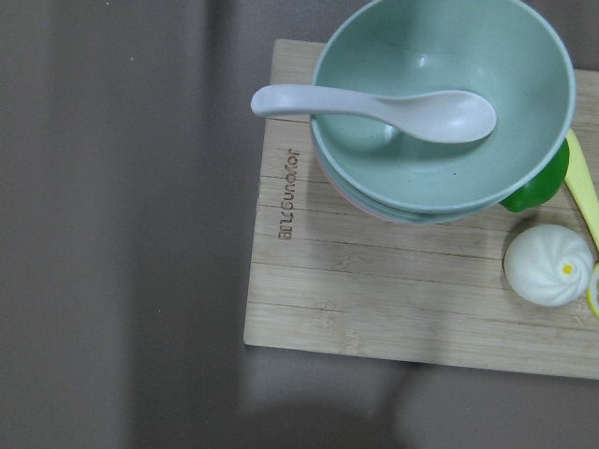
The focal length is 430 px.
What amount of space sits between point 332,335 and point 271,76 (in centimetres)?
20.7

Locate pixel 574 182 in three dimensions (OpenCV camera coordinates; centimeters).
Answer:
(20.7, -3.0, 32.7)

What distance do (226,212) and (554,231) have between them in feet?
0.805

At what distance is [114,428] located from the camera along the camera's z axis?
1.131 feet

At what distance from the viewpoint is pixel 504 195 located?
21.5 centimetres

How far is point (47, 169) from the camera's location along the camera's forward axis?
13.63 inches

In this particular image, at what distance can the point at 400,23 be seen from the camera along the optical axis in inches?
10.32

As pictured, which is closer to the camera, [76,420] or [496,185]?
[496,185]

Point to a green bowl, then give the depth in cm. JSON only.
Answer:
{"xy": [432, 172], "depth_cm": 27.3}

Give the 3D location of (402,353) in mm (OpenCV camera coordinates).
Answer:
(79, 100, 334)

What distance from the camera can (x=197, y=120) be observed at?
0.345m

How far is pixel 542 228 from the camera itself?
316mm

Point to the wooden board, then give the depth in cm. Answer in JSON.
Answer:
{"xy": [393, 282], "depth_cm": 33.4}

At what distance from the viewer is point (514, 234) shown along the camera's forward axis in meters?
0.336

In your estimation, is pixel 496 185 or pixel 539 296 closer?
pixel 496 185

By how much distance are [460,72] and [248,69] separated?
0.161 m

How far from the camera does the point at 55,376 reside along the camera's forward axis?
1.133ft

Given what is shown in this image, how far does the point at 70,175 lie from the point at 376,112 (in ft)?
0.816
